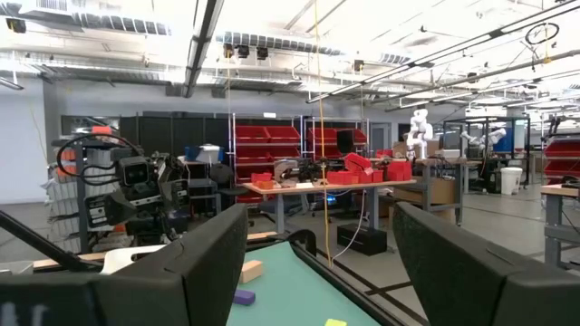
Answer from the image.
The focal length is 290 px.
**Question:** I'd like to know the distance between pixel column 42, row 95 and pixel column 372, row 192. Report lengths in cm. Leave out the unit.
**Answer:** 484.7

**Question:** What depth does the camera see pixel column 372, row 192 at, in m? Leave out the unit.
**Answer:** 3.096

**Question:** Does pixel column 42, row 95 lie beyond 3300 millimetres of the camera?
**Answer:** Yes

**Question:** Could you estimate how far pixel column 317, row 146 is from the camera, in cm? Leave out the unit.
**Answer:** 445.6

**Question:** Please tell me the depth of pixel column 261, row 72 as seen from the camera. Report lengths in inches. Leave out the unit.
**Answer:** 178.6

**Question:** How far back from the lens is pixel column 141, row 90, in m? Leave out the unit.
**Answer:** 4.527

